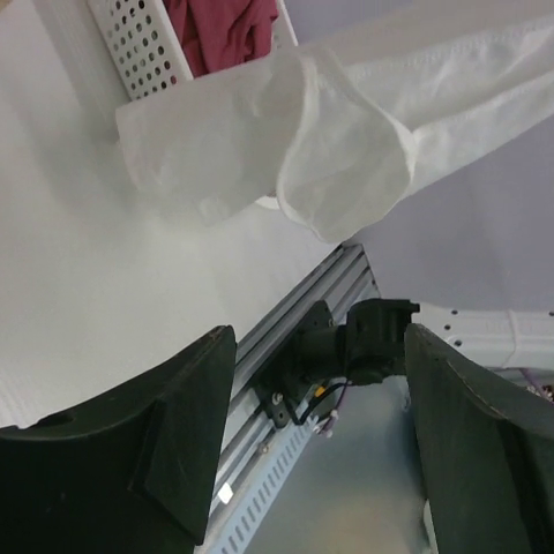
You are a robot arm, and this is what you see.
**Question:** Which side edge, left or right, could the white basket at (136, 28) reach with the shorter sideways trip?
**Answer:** left

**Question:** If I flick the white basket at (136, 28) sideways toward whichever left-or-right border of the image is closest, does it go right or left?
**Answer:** left

